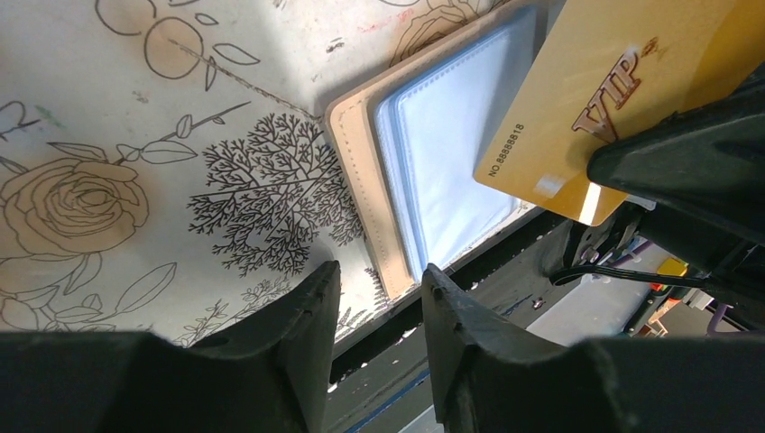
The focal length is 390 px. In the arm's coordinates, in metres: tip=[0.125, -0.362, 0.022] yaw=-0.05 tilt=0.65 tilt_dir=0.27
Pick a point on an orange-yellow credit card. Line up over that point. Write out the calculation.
Orange-yellow credit card: at (641, 59)
Going straight down, the gripper lands at: (361, 251)
Offset right in the image ≈ 0.070 m
Offset up in the image ≈ 0.076 m
Image right, in the arm's axes = (cos(yaw), sin(yaw)) = (cos(-0.05), sin(-0.05)) = (0.999, -0.050)
Image up, in the arm's axes = (-sin(yaw), cos(yaw)) = (0.050, 0.999)
Move = offset right × image right + offset up × image up = 0.070 × (0.999, -0.050) + 0.076 × (0.050, 0.999) = (0.074, 0.072) m
Goal = tip + move = (0.125, -0.362) + (0.074, 0.072) = (0.199, -0.290) m
Length of the move = √(0.074² + 0.072²) = 0.103 m
Already lined up (within 0.02 m)? 0.103 ≥ 0.02, so no
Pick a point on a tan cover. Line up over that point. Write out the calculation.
Tan cover: at (349, 112)
Going straight down, the gripper lands at: (361, 251)
Offset right in the image ≈ -0.007 m
Offset up in the image ≈ 0.064 m
Image right, in the arm's axes = (cos(yaw), sin(yaw)) = (cos(-0.05), sin(-0.05)) = (0.999, -0.050)
Image up, in the arm's axes = (-sin(yaw), cos(yaw)) = (0.050, 0.999)
Move = offset right × image right + offset up × image up = -0.007 × (0.999, -0.050) + 0.064 × (0.050, 0.999) = (-0.004, 0.064) m
Goal = tip + move = (0.125, -0.362) + (-0.004, 0.064) = (0.121, -0.298) m
Length of the move = √((-0.004)² + 0.064²) = 0.064 m
Already lined up (within 0.02 m)? 0.064 ≥ 0.02, so no
